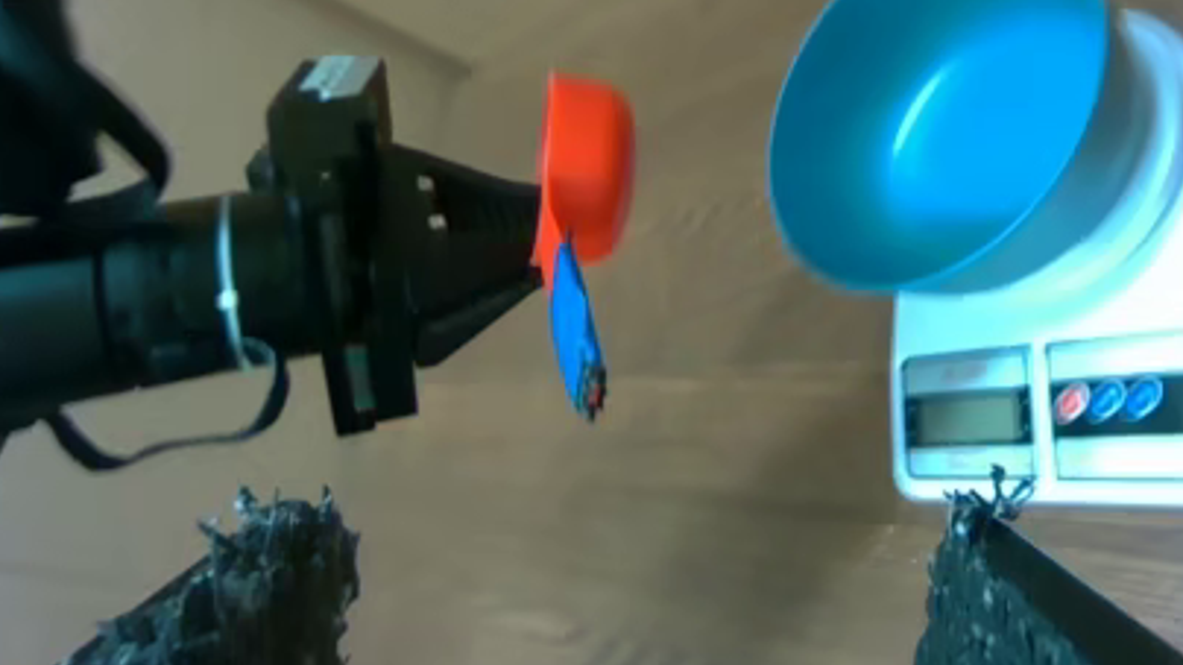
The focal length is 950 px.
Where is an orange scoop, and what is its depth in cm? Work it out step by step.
Position in the image: (590, 115)
Edges: (539, 170), (630, 176)
Size in the image = √((630 − 539)² + (176 − 170)²) = 91 px
Actual size ≈ 2.8 cm
Depth = focal length × actual size ÷ size in the image = 950 × 2.8 ÷ 91 = 29.2 cm
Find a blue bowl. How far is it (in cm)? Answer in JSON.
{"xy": [947, 89], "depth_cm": 45.2}
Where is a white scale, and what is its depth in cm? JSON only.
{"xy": [1073, 373], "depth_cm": 38.0}
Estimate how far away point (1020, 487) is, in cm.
38.8
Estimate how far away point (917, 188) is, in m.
0.45
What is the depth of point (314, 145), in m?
0.28
